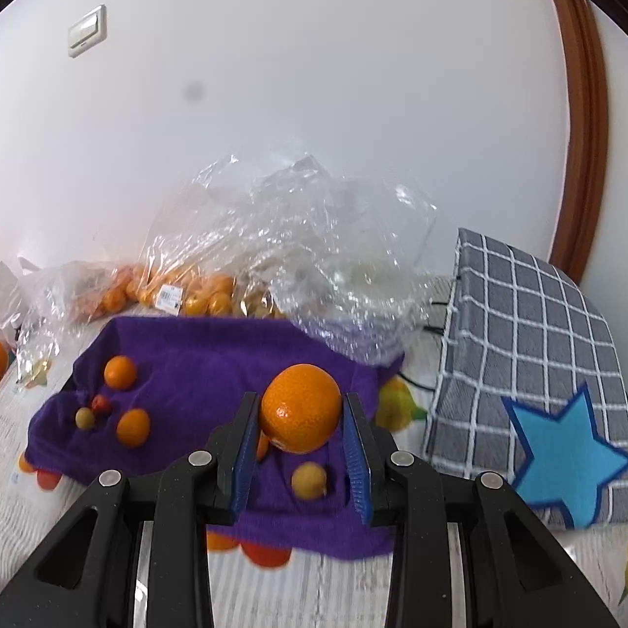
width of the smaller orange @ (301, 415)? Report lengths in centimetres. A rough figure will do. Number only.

3

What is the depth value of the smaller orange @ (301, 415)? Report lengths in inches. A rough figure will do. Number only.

4

